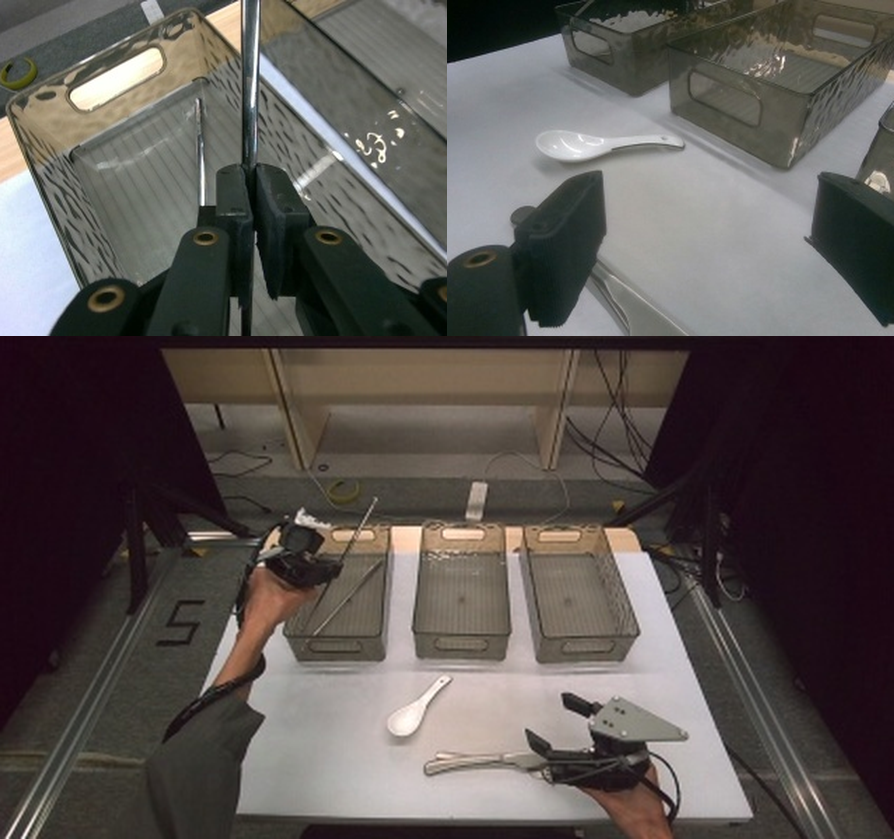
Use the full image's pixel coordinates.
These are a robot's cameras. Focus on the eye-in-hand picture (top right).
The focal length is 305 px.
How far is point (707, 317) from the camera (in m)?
0.18
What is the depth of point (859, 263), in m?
0.08
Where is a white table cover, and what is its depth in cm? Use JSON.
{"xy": [721, 224], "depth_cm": 22.9}
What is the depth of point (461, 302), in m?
0.05
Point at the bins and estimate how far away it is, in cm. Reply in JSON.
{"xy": [775, 140], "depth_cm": 25.5}
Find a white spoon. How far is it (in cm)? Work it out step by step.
Location: (596, 146)
Opposite edges: (537, 146), (685, 146)
Span in pixels = 685 − 537 = 148 px
True span ≈ 13.8 cm
Depth = focal length × true span / span in pixels = 305 × 13.8 / 148 = 28.4 cm
